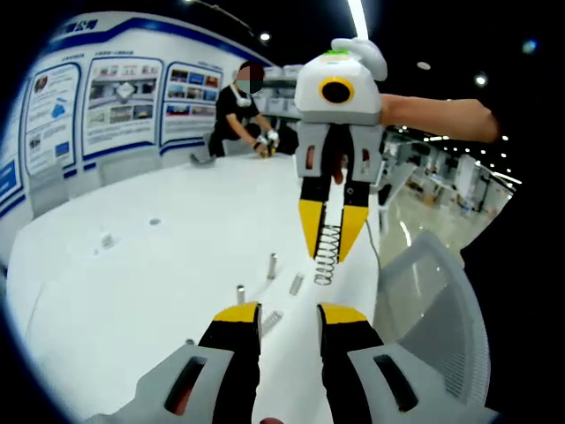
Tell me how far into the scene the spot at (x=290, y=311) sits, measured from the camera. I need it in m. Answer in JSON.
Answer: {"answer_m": 0.294}
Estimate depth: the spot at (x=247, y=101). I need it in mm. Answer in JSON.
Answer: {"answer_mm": 1325}
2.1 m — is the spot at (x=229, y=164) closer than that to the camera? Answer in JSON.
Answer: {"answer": true}
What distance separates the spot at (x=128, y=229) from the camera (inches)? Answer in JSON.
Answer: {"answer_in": 15.6}
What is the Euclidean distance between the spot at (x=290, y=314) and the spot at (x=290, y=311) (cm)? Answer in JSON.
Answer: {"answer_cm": 0.6}
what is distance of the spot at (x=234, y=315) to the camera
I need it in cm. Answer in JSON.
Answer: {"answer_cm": 8.4}
